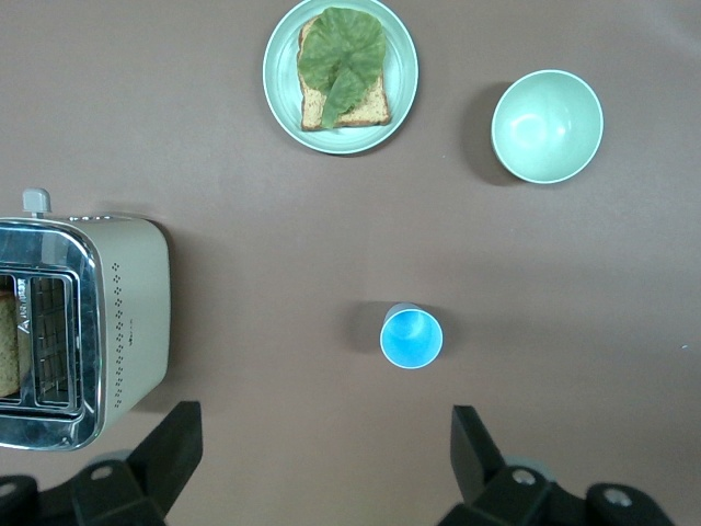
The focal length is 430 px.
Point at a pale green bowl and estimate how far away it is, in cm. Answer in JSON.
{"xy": [549, 117], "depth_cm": 55.0}
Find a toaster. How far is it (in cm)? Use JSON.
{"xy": [85, 278], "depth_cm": 43.3}
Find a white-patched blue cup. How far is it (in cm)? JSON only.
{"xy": [410, 334], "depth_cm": 59.3}
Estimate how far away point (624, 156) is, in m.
0.569
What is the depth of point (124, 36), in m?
0.561
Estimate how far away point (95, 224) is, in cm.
47.9
